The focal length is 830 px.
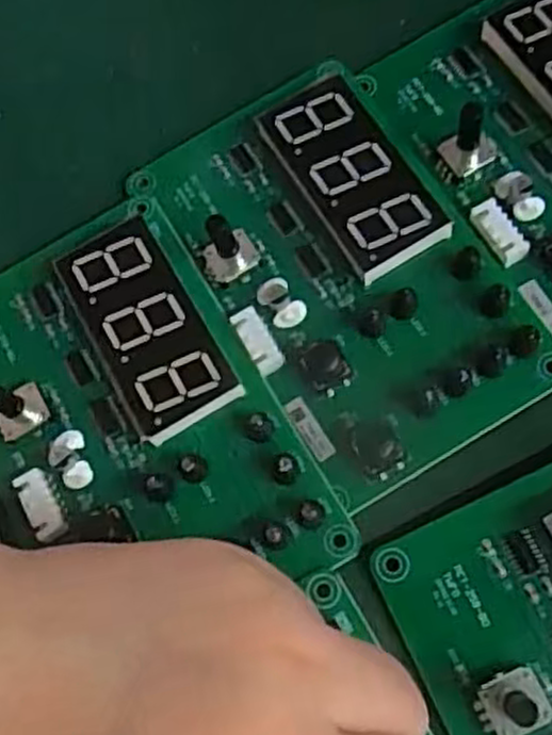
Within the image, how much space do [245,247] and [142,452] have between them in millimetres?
63

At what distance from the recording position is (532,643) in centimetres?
19.3

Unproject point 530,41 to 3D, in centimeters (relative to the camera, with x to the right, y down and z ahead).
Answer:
(7.4, -9.5, 23.8)

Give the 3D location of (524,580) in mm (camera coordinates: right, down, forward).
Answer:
(59, 51, 197)

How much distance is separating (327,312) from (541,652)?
0.328 ft

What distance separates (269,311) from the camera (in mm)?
228

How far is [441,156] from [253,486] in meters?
0.108

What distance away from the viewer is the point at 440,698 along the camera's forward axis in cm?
19.4

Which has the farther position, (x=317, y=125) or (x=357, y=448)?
(x=317, y=125)

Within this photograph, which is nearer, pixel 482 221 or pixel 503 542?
pixel 503 542

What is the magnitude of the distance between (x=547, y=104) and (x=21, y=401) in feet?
0.553

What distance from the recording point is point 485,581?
0.199m

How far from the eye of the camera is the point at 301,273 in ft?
0.756

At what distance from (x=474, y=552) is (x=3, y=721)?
0.114 m

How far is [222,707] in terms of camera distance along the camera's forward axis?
13.1 cm

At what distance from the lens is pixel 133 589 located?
148mm

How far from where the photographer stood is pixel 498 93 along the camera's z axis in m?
0.243

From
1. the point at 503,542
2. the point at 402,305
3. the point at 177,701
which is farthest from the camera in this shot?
the point at 402,305

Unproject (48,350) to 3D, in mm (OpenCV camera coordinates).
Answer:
(-64, -5, 232)

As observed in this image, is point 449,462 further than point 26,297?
No

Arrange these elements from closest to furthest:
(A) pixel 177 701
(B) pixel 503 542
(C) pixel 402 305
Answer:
(A) pixel 177 701 < (B) pixel 503 542 < (C) pixel 402 305

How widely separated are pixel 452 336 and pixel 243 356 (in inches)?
2.20

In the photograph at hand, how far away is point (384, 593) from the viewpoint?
7.97 inches
